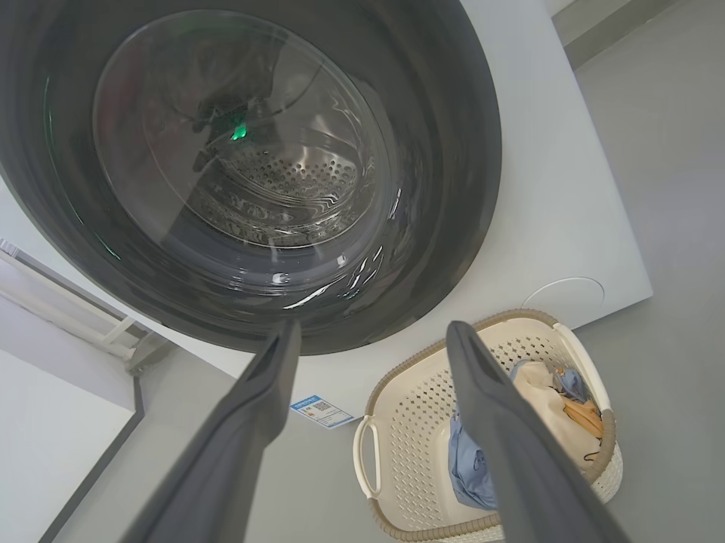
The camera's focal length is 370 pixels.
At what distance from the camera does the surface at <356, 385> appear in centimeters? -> 59.7
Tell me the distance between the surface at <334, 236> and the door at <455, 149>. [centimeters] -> 18.7
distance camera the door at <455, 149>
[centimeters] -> 30.2
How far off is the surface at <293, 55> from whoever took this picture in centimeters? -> 29.7
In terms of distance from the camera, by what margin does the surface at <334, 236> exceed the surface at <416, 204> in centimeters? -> 9.1
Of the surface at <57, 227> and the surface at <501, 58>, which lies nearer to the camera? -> surface at <501, 58>
